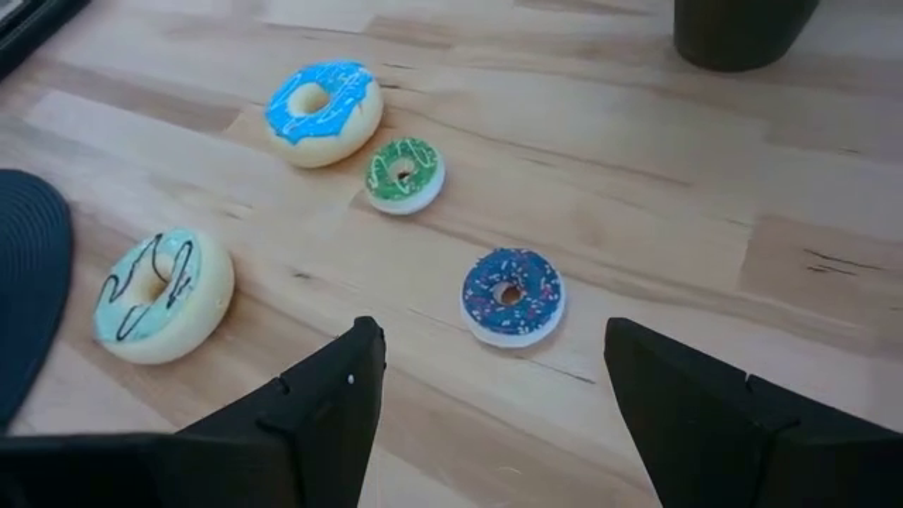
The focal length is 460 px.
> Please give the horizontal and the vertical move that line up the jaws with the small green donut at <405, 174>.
Left 1.5 inches / up 0.3 inches.
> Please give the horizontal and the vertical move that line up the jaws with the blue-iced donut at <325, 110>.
Left 3.7 inches / up 1.6 inches.
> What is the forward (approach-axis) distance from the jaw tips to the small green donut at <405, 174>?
6.7 inches.
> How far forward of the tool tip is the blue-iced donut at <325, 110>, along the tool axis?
8.4 inches.
